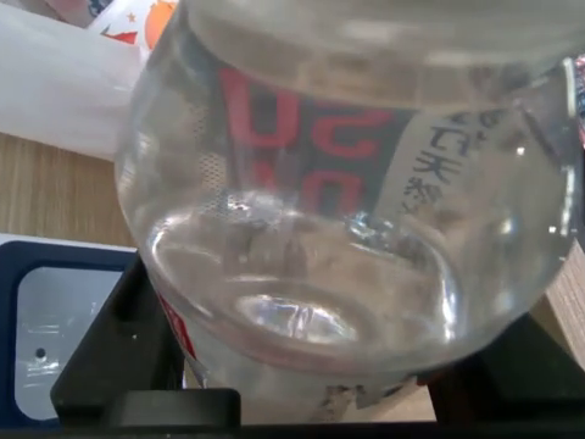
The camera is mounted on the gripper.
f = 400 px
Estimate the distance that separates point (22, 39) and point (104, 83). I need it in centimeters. 5.1cm
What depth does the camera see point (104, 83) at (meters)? 0.251m
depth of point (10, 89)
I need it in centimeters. 22.1cm
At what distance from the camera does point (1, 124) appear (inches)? 9.0in
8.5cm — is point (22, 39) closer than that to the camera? Nope
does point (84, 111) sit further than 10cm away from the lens Yep
